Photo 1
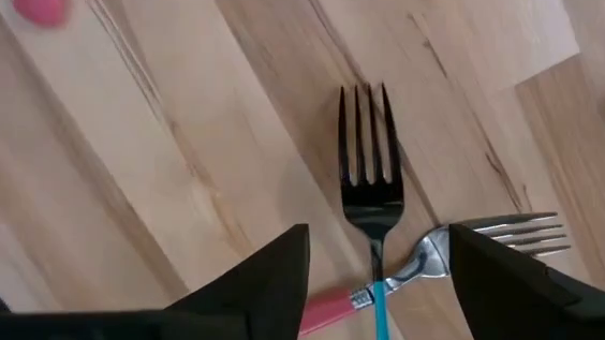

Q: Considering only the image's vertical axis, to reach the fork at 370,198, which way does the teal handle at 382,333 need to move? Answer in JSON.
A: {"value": "up"}
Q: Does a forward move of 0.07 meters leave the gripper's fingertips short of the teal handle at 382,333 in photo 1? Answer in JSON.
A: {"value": false}
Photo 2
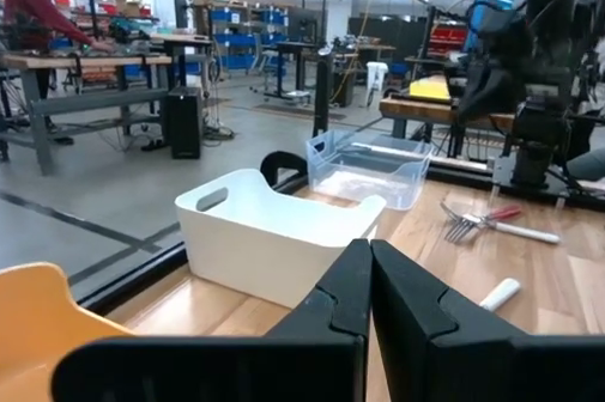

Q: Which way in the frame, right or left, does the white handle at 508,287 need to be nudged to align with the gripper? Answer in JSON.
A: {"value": "left"}
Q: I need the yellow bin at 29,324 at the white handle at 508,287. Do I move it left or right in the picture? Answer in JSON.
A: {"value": "right"}
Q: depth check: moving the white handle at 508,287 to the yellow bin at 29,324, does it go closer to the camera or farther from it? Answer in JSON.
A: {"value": "closer"}
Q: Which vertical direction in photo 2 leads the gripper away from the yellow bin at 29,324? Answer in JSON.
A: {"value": "up"}
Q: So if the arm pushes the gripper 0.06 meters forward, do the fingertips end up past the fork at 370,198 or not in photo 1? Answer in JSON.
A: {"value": true}
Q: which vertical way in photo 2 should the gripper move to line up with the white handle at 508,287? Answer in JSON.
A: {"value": "down"}
